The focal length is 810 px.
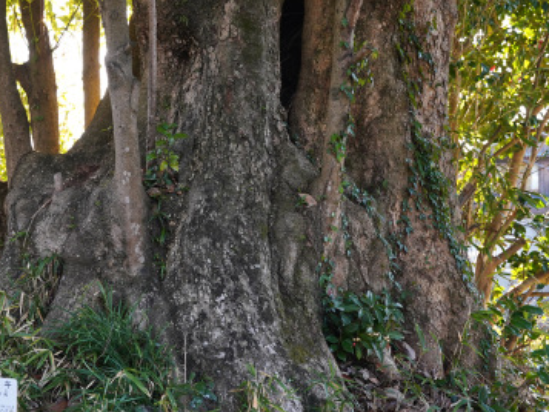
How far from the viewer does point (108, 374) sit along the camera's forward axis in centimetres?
366

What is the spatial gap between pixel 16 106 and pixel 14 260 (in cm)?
170

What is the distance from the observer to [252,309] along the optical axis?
3943mm

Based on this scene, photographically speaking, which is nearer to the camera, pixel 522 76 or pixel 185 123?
pixel 185 123

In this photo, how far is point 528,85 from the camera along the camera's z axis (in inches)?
295

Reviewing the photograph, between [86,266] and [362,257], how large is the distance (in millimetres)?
1564

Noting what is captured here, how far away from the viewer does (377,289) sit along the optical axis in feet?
15.3

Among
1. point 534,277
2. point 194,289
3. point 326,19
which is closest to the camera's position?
point 194,289

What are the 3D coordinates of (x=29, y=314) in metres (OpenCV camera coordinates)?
(-1.25, 0.55, 4.07)

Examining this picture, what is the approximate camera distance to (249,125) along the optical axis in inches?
175

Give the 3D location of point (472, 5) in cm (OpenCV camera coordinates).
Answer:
(162, -164, 672)

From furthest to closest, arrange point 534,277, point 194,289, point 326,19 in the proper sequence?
point 534,277, point 326,19, point 194,289

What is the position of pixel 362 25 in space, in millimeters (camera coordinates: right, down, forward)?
(535, -1108, 5013)

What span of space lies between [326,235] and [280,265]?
1.08 feet

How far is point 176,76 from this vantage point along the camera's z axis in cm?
485

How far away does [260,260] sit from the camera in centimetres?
409

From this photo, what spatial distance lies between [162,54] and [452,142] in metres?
2.14

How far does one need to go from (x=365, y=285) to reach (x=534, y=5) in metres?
3.48

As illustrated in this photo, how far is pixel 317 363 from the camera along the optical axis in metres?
3.97

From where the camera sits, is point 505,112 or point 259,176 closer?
point 259,176

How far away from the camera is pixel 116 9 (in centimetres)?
378

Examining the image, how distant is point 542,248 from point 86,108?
3995 mm
